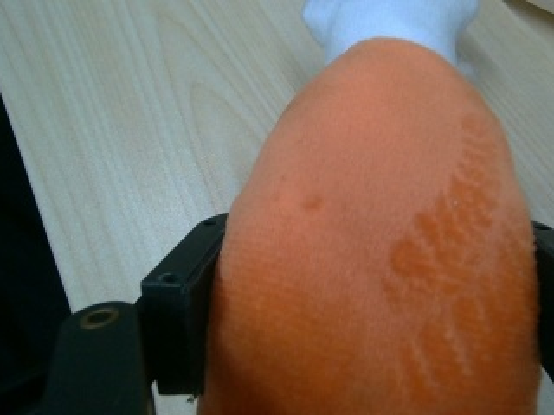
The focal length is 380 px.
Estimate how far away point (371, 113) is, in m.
0.071
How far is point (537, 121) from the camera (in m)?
0.127
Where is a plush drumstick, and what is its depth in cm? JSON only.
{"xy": [374, 312], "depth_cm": 6.0}
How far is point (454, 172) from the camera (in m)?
0.068
